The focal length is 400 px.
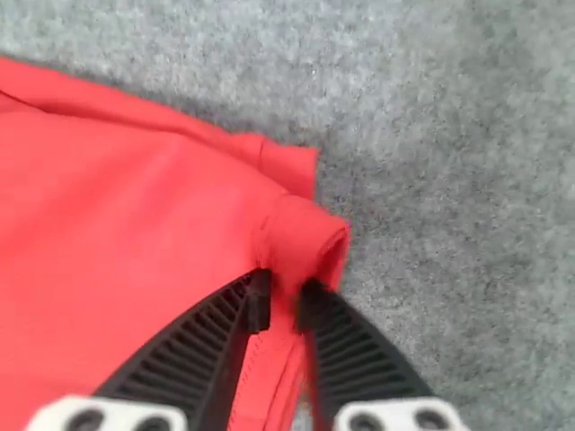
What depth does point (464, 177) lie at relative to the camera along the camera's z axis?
6.18 inches

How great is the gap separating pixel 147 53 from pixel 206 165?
51 millimetres

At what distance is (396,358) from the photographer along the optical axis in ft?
0.300

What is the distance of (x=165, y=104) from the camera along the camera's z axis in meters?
0.152

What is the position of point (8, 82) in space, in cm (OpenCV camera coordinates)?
(-10.0, -4.6, 14.0)

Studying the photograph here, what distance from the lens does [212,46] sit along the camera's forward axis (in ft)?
0.493

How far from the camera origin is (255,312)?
0.381ft

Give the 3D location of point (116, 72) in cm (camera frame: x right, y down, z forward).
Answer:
(-6.6, -5.3, 15.0)

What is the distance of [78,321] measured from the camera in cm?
14.9

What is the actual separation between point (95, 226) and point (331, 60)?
104mm

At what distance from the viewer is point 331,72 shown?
0.500 feet

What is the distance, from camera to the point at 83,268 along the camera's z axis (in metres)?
0.145

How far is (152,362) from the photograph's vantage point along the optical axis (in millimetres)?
88

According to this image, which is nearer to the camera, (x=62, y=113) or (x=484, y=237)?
(x=62, y=113)

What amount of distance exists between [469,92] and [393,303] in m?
0.086

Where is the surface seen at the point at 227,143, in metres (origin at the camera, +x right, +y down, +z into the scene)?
(-0.024, -0.025, 0.140)

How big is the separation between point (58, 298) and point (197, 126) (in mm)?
81

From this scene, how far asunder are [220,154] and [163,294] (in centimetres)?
5.5

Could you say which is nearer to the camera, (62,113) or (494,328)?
(62,113)

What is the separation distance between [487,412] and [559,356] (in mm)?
37
